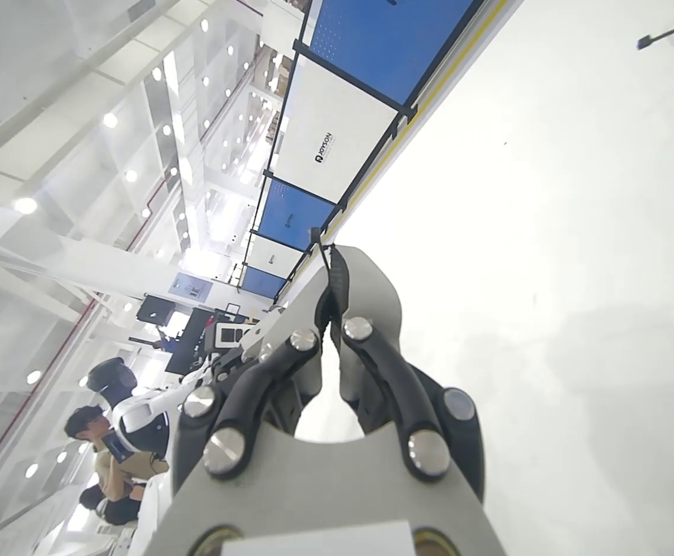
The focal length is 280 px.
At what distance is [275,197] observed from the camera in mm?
3487

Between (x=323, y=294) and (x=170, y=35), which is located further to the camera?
(x=170, y=35)

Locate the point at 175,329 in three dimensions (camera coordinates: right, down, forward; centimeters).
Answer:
(-283.8, 90.6, 469.7)

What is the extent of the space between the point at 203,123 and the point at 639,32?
21.886 ft

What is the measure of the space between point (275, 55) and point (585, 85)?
7.428m

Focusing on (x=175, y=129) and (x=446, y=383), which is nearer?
(x=446, y=383)

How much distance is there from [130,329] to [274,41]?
6.347 metres

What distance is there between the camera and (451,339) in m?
0.254

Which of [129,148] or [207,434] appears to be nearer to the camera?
[207,434]

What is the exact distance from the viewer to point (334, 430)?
40.3 cm

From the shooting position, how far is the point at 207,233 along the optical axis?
577.2 centimetres

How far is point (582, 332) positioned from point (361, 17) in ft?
8.172

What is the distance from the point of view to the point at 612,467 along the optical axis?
130 mm

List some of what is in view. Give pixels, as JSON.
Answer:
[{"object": "zip tie", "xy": [645, 42]}]

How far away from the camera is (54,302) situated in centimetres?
398.3

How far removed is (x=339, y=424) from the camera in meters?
0.399

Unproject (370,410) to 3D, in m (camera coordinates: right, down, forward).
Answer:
(0.011, 0.042, 0.084)

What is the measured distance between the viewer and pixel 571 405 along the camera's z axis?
15.3cm
